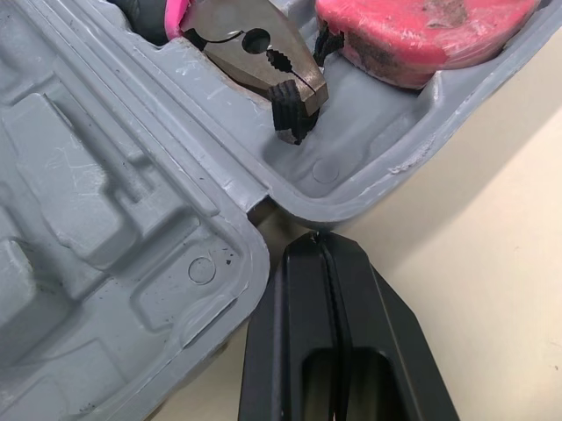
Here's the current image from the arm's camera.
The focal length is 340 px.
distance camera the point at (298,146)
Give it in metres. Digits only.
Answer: 0.107
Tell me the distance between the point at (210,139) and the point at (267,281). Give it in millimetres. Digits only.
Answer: 45
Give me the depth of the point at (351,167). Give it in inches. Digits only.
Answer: 4.0
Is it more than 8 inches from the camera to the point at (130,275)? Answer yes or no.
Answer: No.
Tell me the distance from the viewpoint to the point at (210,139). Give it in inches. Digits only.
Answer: 3.9
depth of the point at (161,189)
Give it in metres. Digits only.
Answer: 0.100
